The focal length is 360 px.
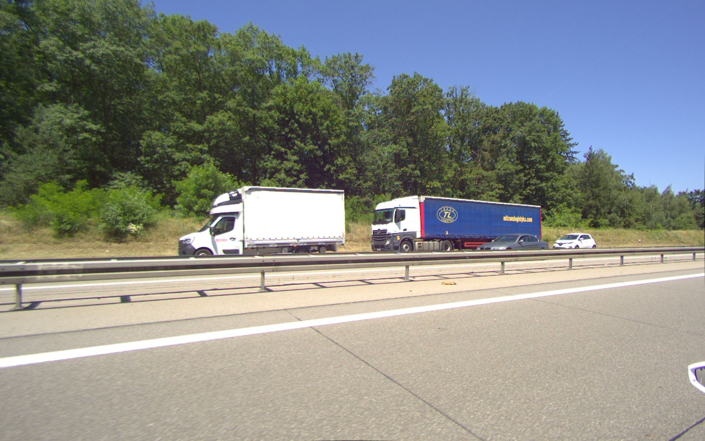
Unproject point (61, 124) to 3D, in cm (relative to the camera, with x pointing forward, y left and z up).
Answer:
(3407, 2766, 892)

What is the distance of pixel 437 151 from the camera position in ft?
179

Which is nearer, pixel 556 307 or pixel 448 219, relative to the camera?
pixel 556 307

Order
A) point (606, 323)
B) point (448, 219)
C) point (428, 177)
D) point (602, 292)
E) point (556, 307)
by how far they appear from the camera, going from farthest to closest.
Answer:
1. point (428, 177)
2. point (448, 219)
3. point (602, 292)
4. point (556, 307)
5. point (606, 323)

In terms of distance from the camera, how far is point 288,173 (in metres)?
40.5

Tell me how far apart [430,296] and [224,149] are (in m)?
36.6

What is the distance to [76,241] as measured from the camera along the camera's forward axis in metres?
22.3

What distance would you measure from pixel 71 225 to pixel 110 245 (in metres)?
2.61

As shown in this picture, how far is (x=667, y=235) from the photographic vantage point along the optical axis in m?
66.5

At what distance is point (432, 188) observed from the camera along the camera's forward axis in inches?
2533

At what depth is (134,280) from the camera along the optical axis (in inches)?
348

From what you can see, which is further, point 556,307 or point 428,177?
point 428,177

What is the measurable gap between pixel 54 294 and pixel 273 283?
13.6 feet

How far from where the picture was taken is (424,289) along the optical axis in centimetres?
806

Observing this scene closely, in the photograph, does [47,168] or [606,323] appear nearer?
[606,323]

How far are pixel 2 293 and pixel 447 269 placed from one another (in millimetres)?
10978

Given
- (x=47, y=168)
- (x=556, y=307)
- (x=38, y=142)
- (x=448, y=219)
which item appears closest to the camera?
(x=556, y=307)

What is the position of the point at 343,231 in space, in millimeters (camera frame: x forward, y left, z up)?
(18079, 575, -401)

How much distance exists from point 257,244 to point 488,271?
9692 millimetres

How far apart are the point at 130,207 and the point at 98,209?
6.67ft

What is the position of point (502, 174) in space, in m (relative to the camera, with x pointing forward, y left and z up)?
(60.80, -24.84, 7.95)

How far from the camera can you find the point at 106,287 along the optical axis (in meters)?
7.57

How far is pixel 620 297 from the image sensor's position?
760 cm
